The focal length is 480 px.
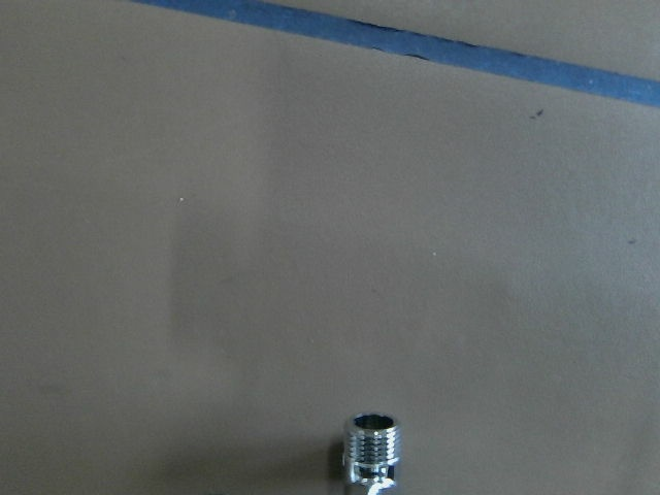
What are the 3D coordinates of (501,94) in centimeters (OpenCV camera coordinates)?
(6.9, -6.1, 19.3)

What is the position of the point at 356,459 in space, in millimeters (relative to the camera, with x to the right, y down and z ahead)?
(9, 75, 166)

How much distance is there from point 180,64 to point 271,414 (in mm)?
150

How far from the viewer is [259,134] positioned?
196mm

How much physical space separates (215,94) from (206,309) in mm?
89

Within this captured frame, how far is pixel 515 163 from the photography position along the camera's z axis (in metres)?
0.194

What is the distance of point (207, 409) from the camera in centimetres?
20.1

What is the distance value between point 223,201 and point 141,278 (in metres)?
0.047

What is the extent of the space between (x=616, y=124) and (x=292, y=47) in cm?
13.5

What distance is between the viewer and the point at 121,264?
0.199m

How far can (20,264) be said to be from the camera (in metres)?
0.200

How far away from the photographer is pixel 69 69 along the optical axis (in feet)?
0.642

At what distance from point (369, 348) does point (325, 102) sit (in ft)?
0.337

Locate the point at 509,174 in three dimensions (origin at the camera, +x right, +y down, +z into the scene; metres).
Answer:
(0.073, -0.029, 0.195)

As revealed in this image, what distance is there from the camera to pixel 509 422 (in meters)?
0.199

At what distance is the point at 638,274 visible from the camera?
0.642 ft

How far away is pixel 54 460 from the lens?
0.203 metres

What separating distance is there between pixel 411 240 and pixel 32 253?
0.159 metres
